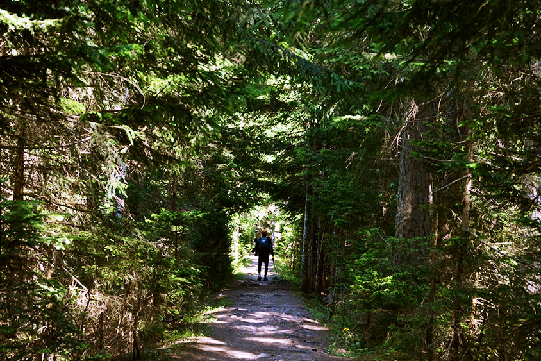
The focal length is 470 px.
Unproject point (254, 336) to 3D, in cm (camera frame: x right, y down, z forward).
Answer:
(-42, 411, 1246)

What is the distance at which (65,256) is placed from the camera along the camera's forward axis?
325 inches

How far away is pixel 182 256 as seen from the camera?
11.2 m

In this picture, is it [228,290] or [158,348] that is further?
[228,290]

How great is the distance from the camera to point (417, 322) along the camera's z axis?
8.29 meters

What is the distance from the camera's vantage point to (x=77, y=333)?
525 centimetres

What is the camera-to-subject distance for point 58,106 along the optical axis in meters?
6.63

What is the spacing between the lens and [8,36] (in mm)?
4692

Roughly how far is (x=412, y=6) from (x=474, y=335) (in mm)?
4900

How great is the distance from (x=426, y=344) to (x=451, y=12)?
5966mm

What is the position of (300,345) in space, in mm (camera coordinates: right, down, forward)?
(740, 4033, 11587)

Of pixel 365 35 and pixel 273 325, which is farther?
pixel 273 325

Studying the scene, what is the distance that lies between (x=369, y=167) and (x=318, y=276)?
9.01 m

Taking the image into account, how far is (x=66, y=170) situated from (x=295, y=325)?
877cm

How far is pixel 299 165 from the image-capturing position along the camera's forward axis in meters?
20.9

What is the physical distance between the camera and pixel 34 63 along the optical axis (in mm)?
4145

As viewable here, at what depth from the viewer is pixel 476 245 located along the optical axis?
6.42 meters

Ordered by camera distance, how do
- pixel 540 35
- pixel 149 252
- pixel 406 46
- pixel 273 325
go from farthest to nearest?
pixel 273 325, pixel 149 252, pixel 406 46, pixel 540 35

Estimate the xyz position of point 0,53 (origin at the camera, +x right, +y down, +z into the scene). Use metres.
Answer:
(-3.74, -1.76, 6.40)

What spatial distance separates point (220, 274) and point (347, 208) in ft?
36.8

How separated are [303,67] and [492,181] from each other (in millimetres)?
3855

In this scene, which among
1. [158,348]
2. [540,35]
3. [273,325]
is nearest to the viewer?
[540,35]
